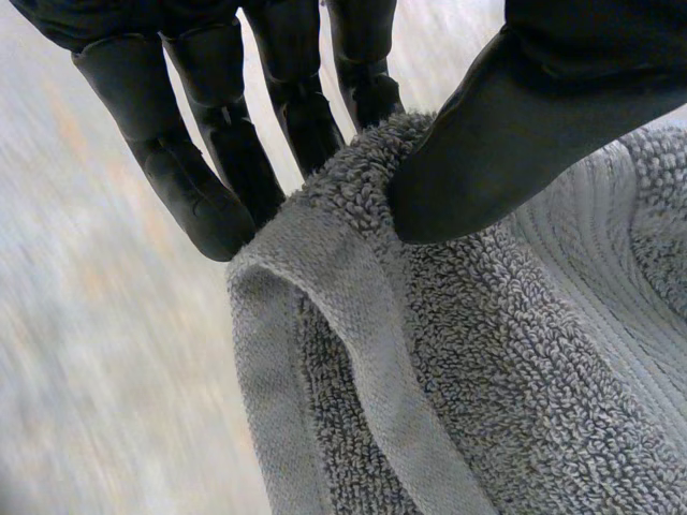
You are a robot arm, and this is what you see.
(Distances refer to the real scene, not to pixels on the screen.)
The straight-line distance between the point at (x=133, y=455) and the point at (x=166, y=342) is 137 millimeters.
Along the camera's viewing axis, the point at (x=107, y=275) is 494 millimeters out.
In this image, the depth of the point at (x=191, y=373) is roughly 514 millimeters.
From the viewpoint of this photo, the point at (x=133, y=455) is 496 millimeters away.
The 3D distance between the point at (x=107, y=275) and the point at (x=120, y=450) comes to 208 millimeters.
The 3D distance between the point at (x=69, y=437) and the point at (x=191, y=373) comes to 150 millimeters.
